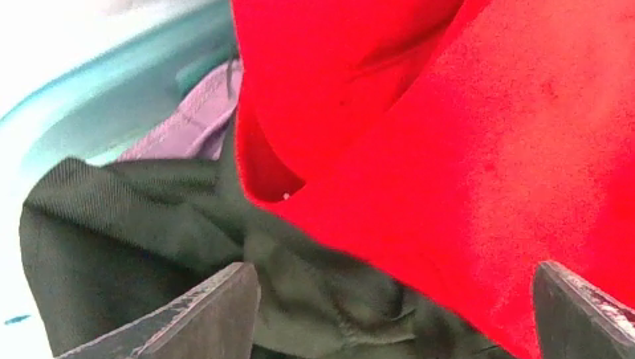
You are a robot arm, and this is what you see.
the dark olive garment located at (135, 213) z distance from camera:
26 centimeters
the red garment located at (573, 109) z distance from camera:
21 centimeters
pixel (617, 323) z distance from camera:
9 centimeters
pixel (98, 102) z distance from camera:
26 centimeters
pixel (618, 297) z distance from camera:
23 centimeters
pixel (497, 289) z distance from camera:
21 centimeters
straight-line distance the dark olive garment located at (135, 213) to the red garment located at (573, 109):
19 centimeters
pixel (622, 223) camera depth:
24 centimeters
